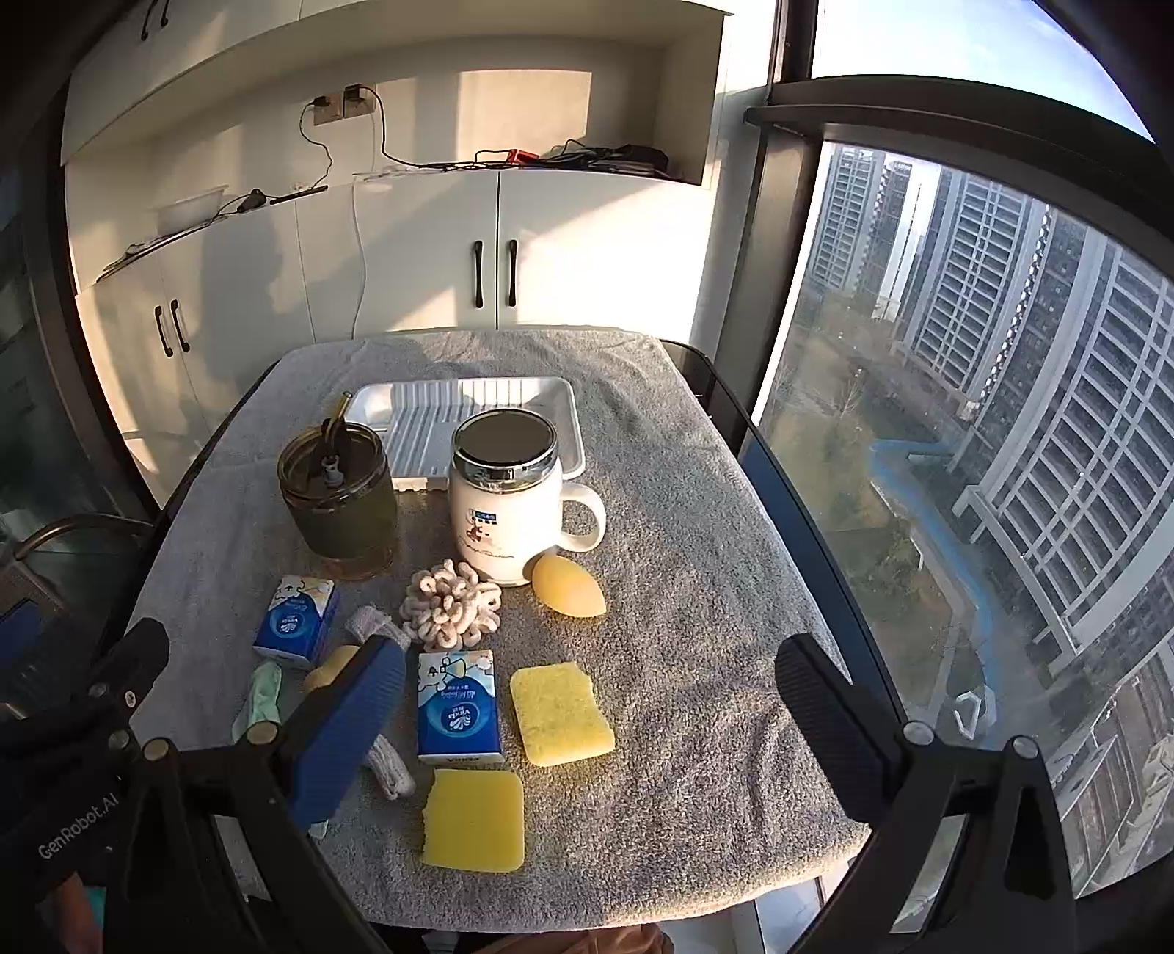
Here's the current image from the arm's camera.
<question>Please work out how wide the yellowish ball at 560,584 is. Measure in cm. A rough figure will do. Number only.</question>
<answer>4</answer>
<question>what depth is the white tray at
Measure in cm. A rough figure will do. Number only.</question>
<answer>52</answer>
<question>Which one's nearer, the yellowish ball at 560,584 or the yellow sponge at 560,720?</question>
<answer>yellow sponge</answer>
<question>I'm curious how long the yellowish ball at 560,584 is. Measure in cm. A rough figure will do. Number only.</question>
<answer>6</answer>
